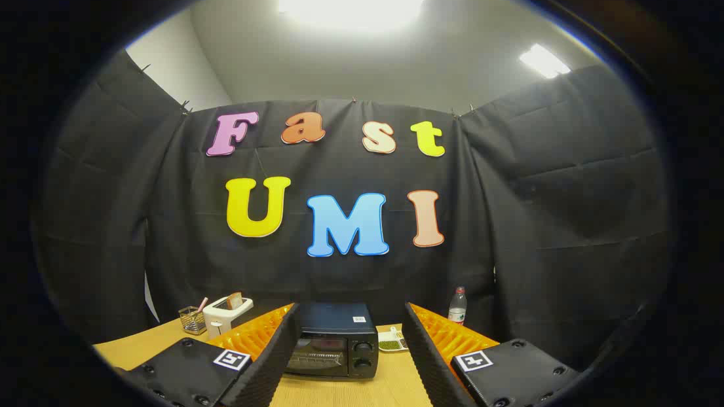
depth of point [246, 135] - 1048 mm.
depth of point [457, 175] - 1137 mm.
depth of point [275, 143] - 1053 mm.
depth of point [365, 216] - 964 mm.
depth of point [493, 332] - 691 mm.
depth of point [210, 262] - 766 mm.
